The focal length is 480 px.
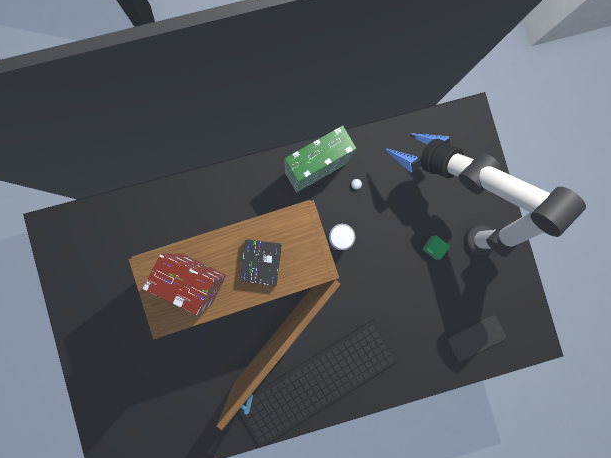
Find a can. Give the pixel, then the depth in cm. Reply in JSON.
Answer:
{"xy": [340, 237], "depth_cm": 120.4}

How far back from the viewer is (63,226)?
51.13 inches

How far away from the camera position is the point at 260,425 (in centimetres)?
127.8

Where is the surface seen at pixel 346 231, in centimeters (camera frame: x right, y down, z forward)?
(10.3, 0.7, 120.5)

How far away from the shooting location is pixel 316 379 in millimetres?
1289

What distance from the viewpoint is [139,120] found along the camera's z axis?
1.090 meters

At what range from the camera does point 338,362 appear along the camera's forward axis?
1.297 metres

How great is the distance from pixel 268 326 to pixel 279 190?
1.217 ft

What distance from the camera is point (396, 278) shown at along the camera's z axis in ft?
4.353

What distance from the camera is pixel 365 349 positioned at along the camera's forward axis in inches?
51.10

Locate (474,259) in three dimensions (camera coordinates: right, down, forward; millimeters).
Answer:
(470, 85, 1338)

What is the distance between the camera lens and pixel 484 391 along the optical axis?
2.065 m

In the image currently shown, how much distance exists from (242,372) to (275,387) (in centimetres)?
9.6

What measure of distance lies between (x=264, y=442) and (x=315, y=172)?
2.375ft

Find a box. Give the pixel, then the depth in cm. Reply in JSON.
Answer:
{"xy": [261, 262], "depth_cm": 96.5}

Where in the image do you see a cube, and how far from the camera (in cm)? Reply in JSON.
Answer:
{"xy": [436, 247], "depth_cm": 128.9}

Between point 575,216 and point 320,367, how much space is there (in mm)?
735
